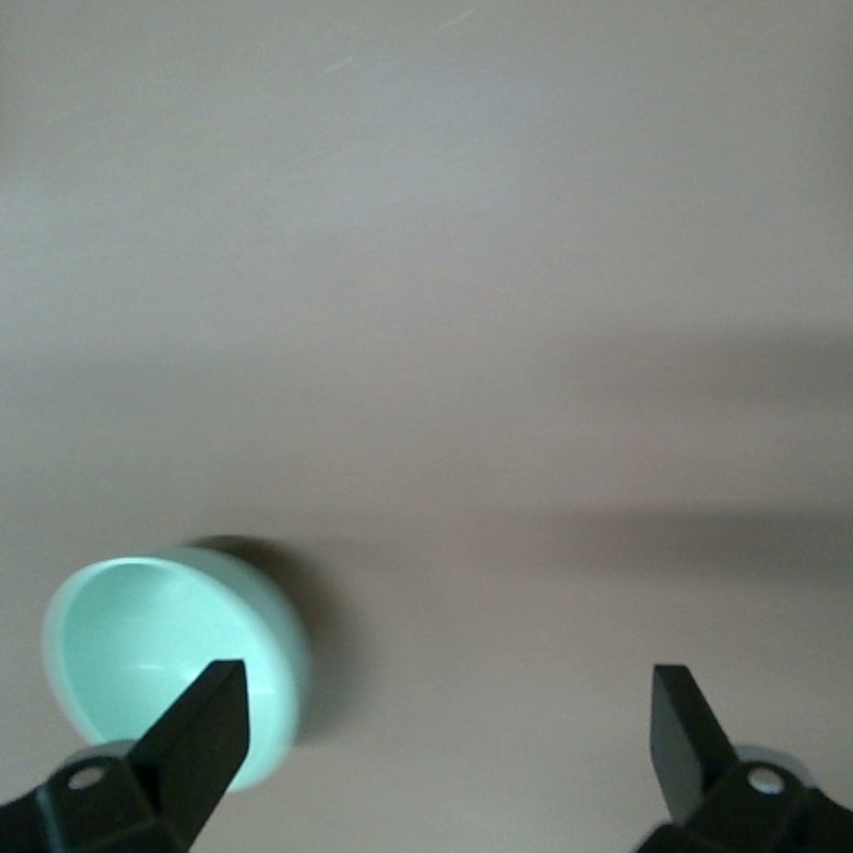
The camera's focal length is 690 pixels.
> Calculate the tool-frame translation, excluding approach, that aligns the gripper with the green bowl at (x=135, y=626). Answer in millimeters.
Left: 194 mm, down: 77 mm
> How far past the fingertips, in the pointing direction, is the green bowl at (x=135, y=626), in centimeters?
Roughly 21.6 cm
